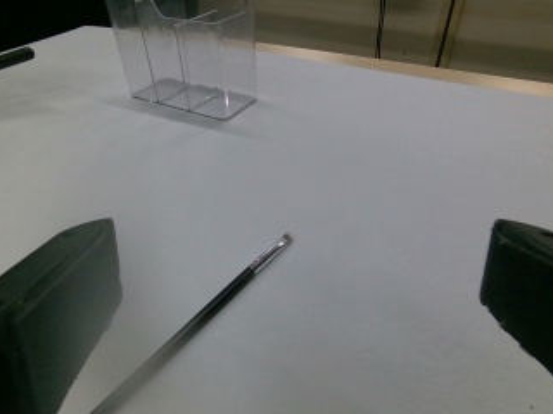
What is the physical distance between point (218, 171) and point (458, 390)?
20.1 centimetres

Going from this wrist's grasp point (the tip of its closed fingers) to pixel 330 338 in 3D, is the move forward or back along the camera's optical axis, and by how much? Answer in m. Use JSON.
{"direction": "forward", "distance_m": 0.061}

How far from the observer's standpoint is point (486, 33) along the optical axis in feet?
4.245

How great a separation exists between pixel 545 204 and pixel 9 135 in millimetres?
431

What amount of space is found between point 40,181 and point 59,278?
0.846 ft

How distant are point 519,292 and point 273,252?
0.146 metres

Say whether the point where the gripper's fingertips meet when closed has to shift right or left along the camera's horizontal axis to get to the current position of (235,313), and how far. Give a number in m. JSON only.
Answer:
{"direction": "left", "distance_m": 0.026}

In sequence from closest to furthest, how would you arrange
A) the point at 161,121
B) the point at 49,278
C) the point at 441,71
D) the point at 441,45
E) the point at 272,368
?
1. the point at 49,278
2. the point at 272,368
3. the point at 161,121
4. the point at 441,71
5. the point at 441,45

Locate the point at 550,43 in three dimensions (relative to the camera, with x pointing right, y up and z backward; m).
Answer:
(0.882, 0.526, -1.227)

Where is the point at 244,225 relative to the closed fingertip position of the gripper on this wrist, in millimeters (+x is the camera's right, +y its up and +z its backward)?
(-26, -5, -122)

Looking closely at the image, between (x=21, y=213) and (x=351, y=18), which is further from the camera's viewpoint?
(x=351, y=18)

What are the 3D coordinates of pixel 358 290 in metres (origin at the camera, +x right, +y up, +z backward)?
(0.042, -0.043, -0.194)

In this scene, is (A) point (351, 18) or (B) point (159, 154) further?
(A) point (351, 18)

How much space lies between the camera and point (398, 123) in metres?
0.334

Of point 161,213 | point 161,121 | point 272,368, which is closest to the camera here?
point 272,368

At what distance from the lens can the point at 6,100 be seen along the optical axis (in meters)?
0.392

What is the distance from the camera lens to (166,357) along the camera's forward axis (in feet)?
0.548

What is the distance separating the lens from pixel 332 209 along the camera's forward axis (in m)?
0.245

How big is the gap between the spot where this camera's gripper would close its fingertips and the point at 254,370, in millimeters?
83

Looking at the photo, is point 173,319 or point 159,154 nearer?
point 173,319

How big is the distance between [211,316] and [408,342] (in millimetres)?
93

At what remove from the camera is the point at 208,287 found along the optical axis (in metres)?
0.198

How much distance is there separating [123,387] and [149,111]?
27.6 cm

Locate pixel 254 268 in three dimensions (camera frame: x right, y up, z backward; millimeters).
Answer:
(-12, -34, -206)

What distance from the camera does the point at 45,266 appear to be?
0.063m

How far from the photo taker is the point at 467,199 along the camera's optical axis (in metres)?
0.250

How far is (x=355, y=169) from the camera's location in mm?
279
